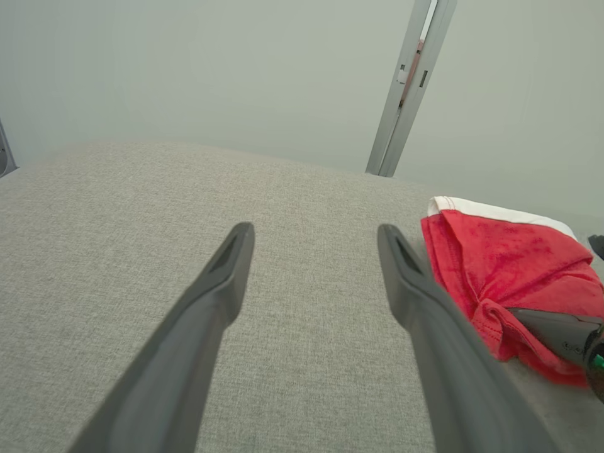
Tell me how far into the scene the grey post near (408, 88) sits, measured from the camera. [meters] That's 0.666 m.
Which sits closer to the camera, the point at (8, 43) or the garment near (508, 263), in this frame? Pretty sure it's the garment near (508, 263).
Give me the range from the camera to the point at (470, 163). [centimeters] Maybe 75.2 cm.
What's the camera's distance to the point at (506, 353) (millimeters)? Somewhere near 229 mm.
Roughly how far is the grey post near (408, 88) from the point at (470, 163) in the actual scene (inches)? Looks like 10.1 in.
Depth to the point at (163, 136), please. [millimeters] 775 mm.
